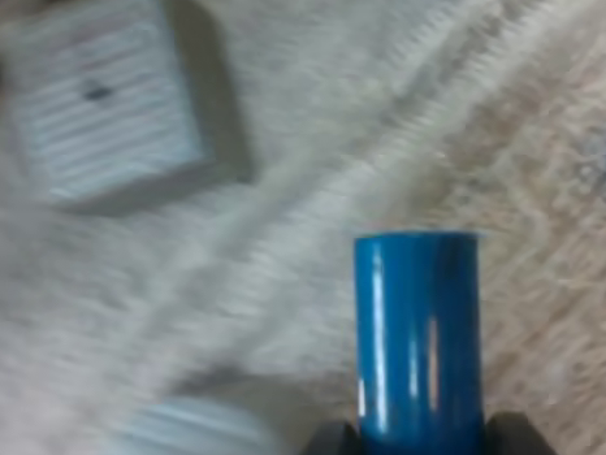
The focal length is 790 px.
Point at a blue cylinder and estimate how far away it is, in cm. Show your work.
Pixel: (421, 411)
Opposite edges: (359, 383), (480, 379)
Apparent size = sqrt((480 - 359)**2 + (383 - 379)**2) = 121 px
Physical size ~ 1.5 cm
Distance from the camera = focal length * physical size / apparent size = 790 * 1.5 / 121 = 9.8 cm
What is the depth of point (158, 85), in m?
0.162
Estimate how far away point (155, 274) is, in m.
0.196
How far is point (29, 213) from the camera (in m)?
0.205
